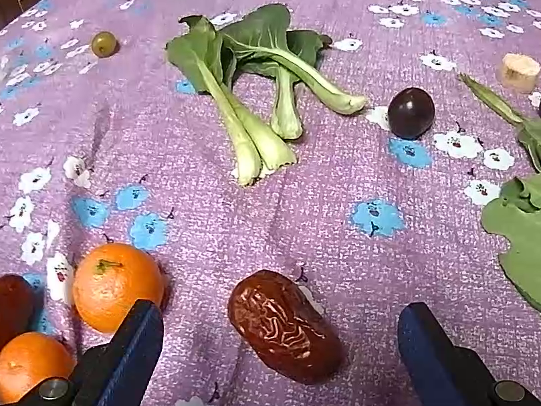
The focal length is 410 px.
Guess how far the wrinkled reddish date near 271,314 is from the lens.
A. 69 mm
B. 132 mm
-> B
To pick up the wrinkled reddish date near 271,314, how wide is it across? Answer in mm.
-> 25 mm
